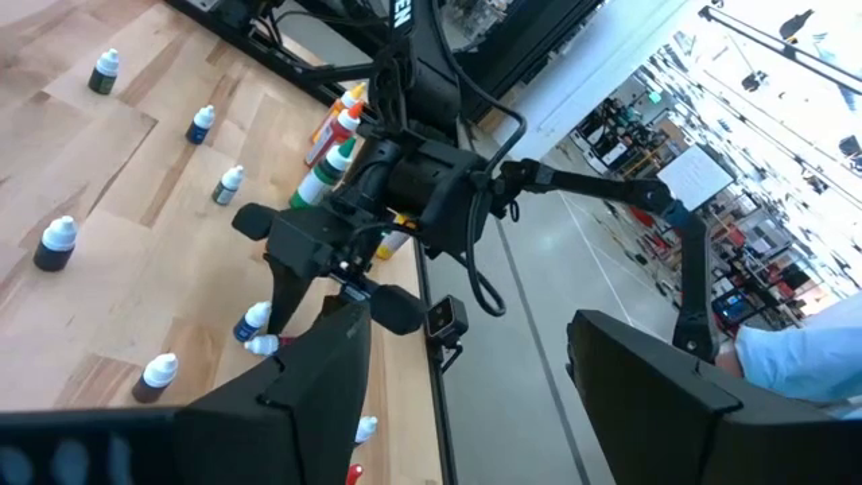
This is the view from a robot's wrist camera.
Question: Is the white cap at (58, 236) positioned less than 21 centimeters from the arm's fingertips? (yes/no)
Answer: no

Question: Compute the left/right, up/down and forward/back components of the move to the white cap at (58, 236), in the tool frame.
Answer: left by 26.3 centimeters / down by 3.7 centimeters / forward by 17.7 centimeters

